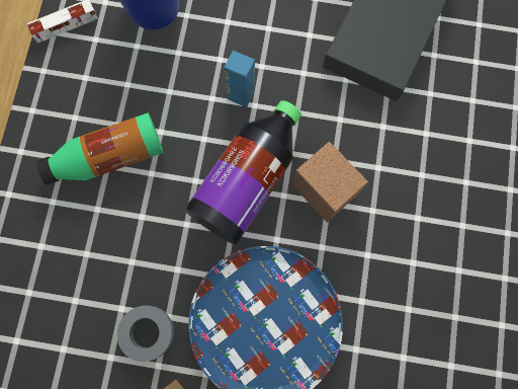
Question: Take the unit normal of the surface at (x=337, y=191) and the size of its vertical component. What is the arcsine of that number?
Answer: 90°

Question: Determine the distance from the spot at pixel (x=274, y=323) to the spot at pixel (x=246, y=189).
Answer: 0.155 m

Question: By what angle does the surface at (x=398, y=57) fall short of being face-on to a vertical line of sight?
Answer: 0°

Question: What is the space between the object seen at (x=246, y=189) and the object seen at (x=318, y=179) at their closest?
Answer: 0.012 m

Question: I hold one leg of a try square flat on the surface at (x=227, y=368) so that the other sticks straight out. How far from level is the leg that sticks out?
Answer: 89°

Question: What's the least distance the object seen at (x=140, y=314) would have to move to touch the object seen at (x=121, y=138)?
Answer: 0.156 m

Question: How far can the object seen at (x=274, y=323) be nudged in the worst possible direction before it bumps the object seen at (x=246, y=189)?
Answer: 0.010 m

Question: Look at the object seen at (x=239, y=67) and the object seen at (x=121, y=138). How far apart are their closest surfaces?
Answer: 0.095 m

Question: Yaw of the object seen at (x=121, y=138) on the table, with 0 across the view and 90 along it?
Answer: 21°

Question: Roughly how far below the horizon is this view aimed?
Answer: 77°

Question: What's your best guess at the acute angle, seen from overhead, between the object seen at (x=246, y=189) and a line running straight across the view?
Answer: 57°

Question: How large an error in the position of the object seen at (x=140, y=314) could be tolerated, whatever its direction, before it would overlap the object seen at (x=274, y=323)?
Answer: 0.018 m

